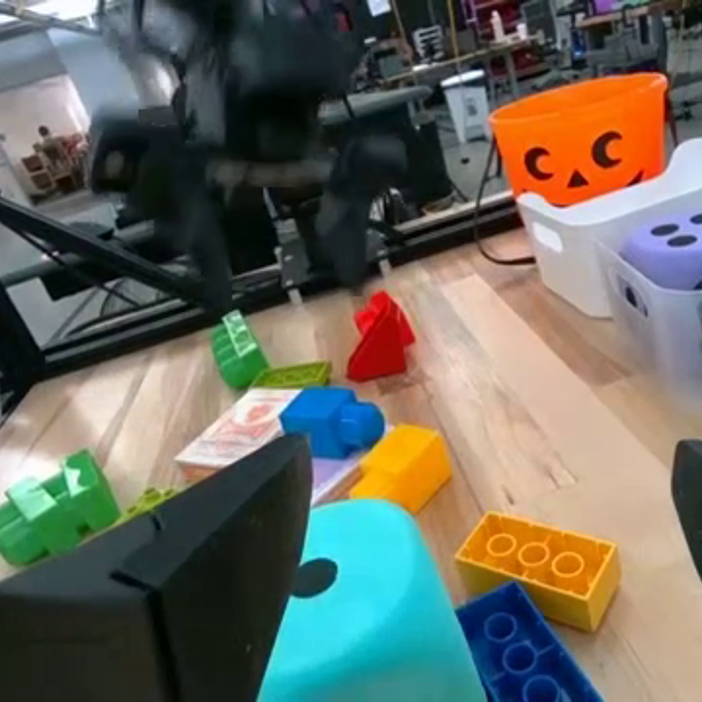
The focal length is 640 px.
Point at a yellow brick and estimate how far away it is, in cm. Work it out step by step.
Location: (406, 467)
Endpoints: (363, 456), (449, 479)
Apparent size = sqrt((449 - 363)**2 + (479 - 456)**2) = 89 px
Actual size ~ 5.1 cm
Depth = focal length * actual size / apparent size = 640 * 5.1 / 89 = 36.7 cm
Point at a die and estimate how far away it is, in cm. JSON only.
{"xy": [697, 250], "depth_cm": 36.3}
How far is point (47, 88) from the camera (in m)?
4.247
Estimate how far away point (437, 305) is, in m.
0.610
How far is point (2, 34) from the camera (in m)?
4.080
